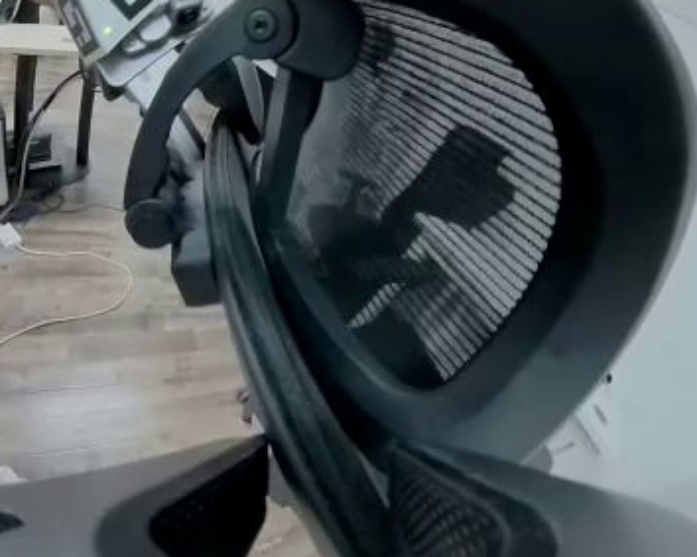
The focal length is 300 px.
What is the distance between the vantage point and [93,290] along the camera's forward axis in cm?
91.8

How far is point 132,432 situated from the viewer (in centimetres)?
69.4

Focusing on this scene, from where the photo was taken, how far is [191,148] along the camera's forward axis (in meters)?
0.233

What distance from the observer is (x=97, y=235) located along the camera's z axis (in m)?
1.088

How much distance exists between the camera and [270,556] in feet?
2.417

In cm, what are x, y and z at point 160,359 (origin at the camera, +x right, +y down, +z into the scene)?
(-66.2, 28.4, 90.7)

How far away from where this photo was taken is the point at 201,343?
1048mm

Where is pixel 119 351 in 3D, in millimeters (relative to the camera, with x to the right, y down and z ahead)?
(-786, 248, 834)

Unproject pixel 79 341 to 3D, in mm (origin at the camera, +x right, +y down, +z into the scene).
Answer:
(-909, 210, 768)

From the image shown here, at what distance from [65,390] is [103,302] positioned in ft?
1.240

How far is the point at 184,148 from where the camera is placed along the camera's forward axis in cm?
23.0

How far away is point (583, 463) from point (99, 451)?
1319 mm

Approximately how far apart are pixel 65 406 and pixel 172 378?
0.356 meters

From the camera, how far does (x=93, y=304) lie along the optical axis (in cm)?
88.4

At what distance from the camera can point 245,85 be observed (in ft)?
0.770

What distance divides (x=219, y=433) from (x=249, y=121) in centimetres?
95.6
